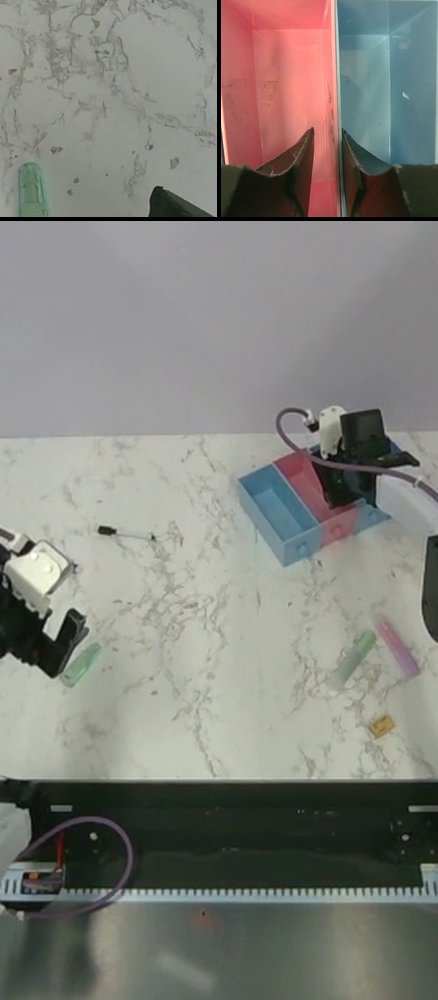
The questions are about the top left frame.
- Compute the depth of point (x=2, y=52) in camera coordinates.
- ~43 cm
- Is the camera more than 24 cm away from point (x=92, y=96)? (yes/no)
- Yes
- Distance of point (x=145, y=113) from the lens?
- ~41 cm
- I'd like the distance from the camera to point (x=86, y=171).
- ~40 cm
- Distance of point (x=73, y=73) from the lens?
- ~42 cm
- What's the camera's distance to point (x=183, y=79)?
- ~42 cm
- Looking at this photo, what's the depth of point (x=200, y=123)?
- ~41 cm
